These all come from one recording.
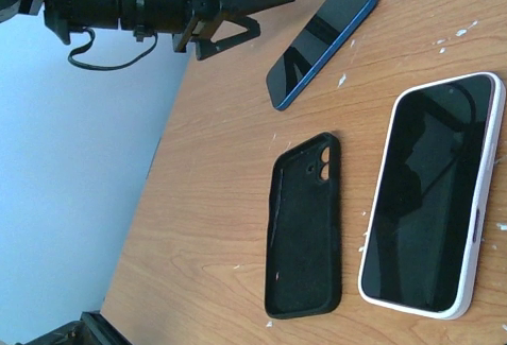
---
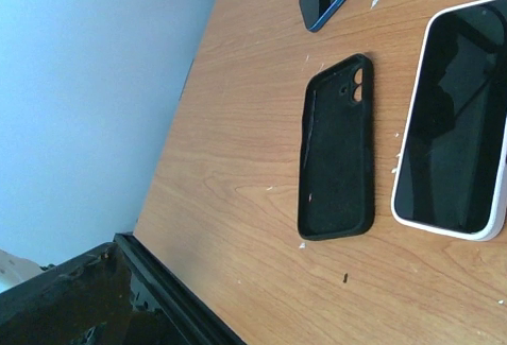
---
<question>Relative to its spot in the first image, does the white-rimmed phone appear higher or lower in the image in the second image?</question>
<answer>Higher</answer>
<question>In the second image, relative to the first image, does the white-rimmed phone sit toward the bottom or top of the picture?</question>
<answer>Top</answer>
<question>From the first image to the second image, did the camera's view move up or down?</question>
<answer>Down</answer>
